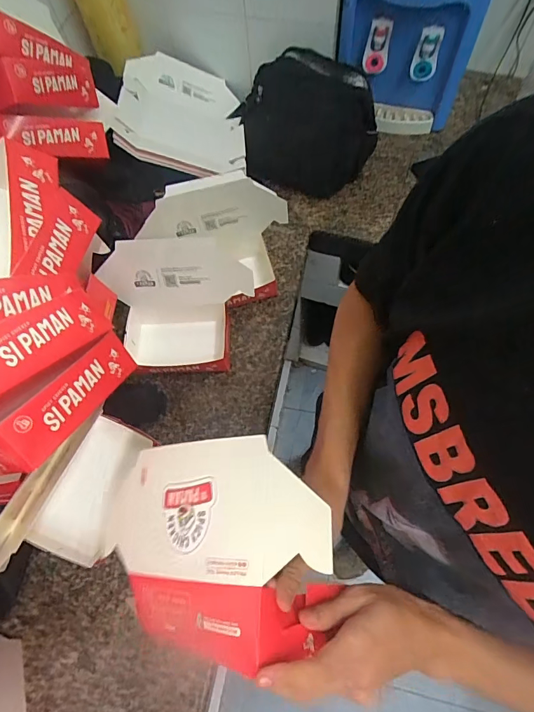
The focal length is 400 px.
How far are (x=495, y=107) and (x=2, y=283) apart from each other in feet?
3.748

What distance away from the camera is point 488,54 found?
3.150 ft

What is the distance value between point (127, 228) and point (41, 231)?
0.405 meters

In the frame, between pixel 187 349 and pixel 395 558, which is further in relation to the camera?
pixel 187 349

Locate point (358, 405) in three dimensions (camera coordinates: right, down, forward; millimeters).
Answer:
(99, 54, 439)

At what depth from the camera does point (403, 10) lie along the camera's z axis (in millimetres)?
735

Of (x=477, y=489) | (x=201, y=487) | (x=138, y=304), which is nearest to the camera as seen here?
(x=477, y=489)

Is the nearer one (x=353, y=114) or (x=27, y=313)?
(x=27, y=313)

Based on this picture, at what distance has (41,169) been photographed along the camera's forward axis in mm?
476

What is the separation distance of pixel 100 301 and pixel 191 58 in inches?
32.07

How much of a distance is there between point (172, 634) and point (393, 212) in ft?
2.720

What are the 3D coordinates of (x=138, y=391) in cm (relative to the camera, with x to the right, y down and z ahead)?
(-22.7, 6.3, 71.1)

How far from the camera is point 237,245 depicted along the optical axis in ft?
2.622

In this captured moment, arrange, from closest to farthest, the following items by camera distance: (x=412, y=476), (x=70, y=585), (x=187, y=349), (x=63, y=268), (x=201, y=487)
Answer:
(x=412, y=476) < (x=201, y=487) < (x=63, y=268) < (x=70, y=585) < (x=187, y=349)

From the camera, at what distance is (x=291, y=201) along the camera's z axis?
0.894 m

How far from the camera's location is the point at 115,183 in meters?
0.852

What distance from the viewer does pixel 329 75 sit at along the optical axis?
0.783 m

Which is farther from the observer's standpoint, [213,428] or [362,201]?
[362,201]

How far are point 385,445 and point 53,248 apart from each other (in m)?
0.422

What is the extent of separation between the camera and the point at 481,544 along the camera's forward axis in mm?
267

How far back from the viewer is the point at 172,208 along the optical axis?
71.2cm

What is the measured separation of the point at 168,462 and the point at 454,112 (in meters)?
0.981

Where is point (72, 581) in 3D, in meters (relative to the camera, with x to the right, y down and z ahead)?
(-0.303, 0.351, 0.628)
